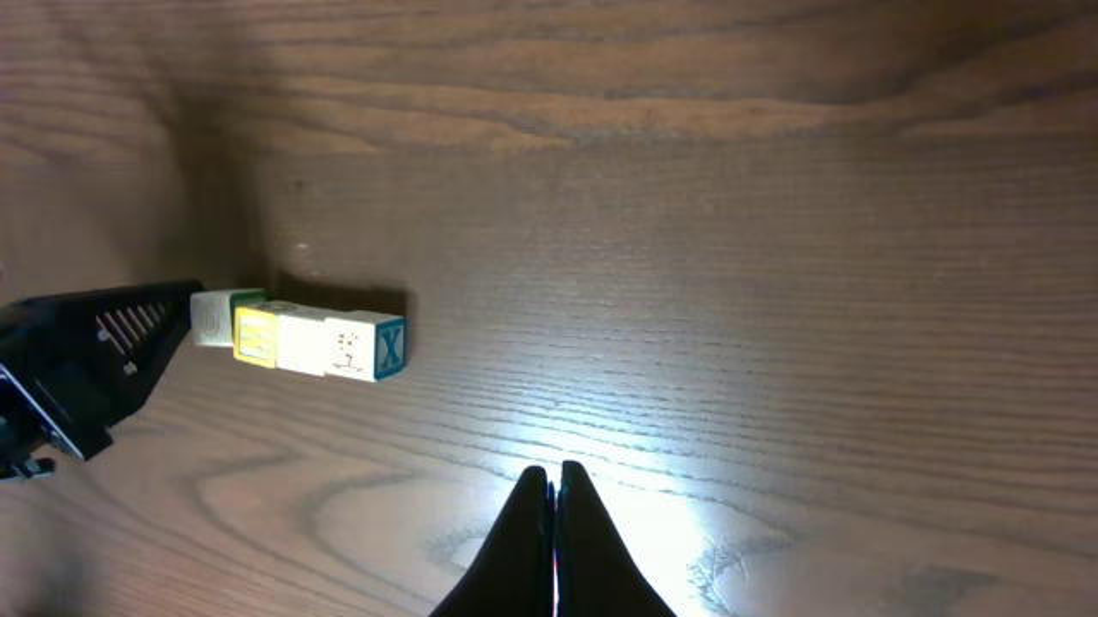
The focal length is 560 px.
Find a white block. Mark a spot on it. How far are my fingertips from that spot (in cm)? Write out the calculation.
Where the fingertips would meet: pixel (542, 510), depth ~ 9.5 cm
White block: pixel (368, 335), depth ~ 27.9 cm
Forward = object depth - fingertip depth = 27.9 - 9.5 = 18.4 cm
Right of the fingertips ~ -8.8 cm
Down from the fingertips ~ -2.0 cm
Total distance = sqrt(forward**2 + right**2 + down**2) = sqrt(18.4**2 + (-8.8)**2 + (-2.0)**2) = 20.5 cm
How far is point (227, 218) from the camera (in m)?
0.337
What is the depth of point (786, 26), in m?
0.232
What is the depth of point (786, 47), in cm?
23.3
